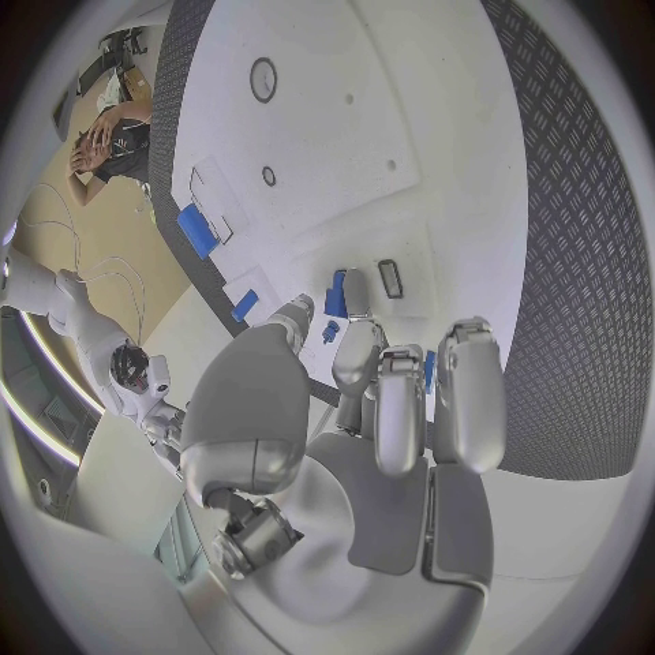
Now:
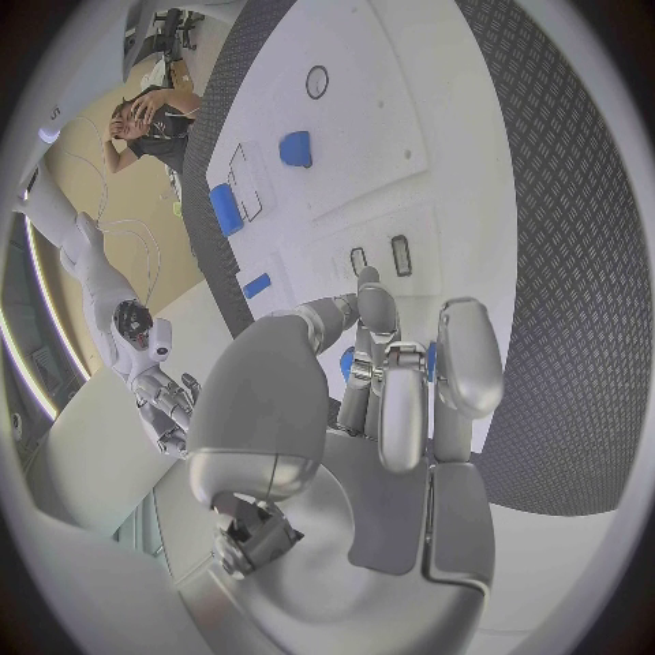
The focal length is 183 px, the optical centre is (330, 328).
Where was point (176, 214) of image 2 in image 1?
[155, 224]
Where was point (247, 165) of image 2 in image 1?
[207, 189]
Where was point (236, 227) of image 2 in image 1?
[212, 247]
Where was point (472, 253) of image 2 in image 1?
[473, 274]
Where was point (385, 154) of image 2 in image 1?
[363, 166]
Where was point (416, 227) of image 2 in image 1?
[408, 248]
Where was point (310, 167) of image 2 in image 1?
[274, 184]
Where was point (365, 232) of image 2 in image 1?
[348, 253]
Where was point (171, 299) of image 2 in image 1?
[165, 310]
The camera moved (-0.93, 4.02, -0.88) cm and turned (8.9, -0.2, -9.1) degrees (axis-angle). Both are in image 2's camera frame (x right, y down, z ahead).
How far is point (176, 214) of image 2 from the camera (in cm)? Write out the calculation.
Same point in image 1: (155, 224)
Lens distortion: too large to triangulate
Depth by eye ≈ 118.0 cm
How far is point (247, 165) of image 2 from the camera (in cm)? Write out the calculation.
Same point in image 1: (207, 189)
Lens distortion: too large to triangulate
Depth by eye ≈ 15.6 cm
